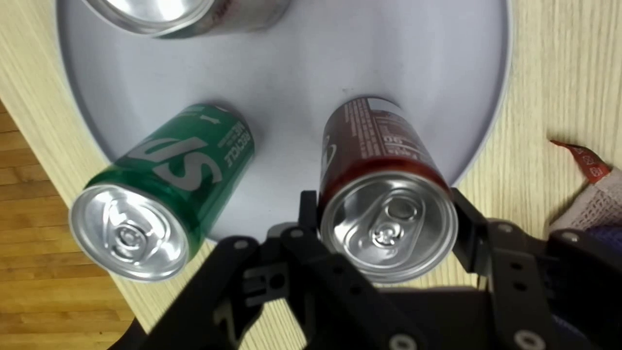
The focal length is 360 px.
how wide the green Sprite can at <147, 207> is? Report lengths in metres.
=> 0.051 metres.
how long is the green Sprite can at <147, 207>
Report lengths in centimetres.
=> 11.1 centimetres.
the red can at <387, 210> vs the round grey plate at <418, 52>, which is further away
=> The round grey plate.
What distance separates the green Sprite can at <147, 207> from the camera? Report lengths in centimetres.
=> 14.6 centimetres.
